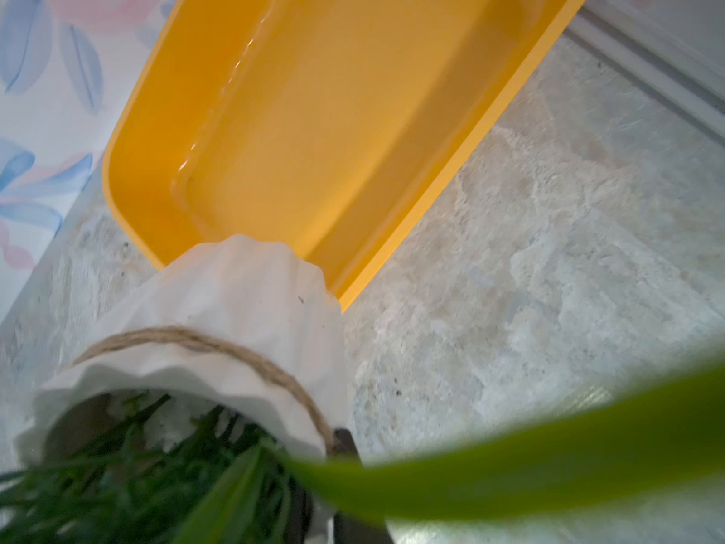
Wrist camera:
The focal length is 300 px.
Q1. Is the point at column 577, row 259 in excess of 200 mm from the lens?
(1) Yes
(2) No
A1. (1) Yes

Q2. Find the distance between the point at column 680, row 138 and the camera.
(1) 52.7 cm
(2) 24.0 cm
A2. (2) 24.0 cm

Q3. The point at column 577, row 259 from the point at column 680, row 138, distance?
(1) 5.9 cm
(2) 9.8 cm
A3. (2) 9.8 cm

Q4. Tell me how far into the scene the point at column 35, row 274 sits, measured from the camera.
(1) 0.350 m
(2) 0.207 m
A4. (1) 0.350 m

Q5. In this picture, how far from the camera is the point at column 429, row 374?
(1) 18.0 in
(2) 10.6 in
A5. (2) 10.6 in

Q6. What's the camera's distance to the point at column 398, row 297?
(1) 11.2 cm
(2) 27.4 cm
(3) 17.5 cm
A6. (2) 27.4 cm

